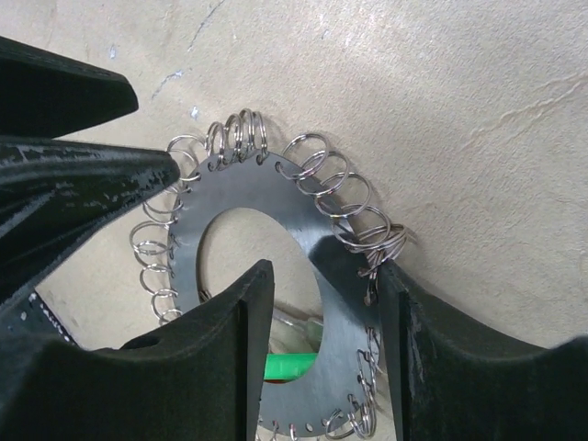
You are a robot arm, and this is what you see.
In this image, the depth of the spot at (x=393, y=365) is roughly 12 centimeters.
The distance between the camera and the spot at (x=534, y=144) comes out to 12 centimeters.
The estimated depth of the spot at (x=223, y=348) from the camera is 8 centimeters.
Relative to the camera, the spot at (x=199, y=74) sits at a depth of 20 centimeters.
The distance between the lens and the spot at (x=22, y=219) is 10 centimeters.
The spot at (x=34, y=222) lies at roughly 11 centimeters from the camera.
